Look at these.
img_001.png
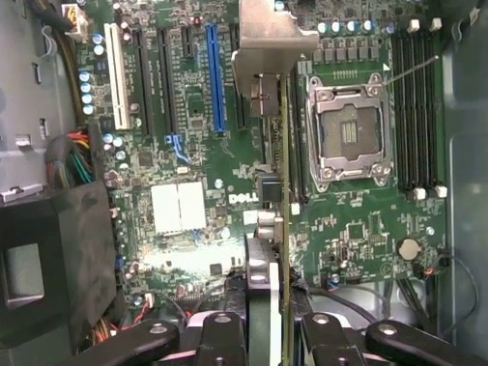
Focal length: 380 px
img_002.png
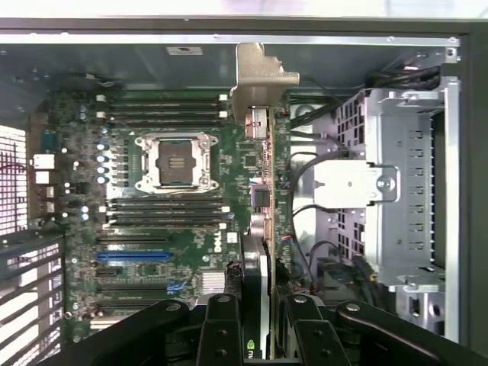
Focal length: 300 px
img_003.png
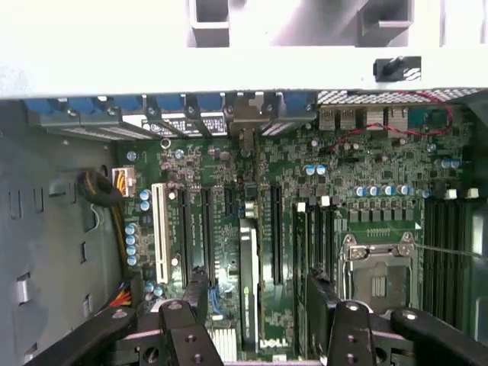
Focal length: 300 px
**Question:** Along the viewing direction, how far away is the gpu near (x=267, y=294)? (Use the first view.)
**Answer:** about 129 millimetres

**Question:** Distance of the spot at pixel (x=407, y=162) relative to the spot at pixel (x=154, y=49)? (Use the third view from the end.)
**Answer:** about 249 millimetres

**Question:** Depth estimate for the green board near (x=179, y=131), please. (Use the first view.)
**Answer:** about 331 millimetres

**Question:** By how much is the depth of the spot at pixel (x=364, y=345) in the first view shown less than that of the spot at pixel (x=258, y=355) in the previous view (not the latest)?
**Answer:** 30 millimetres

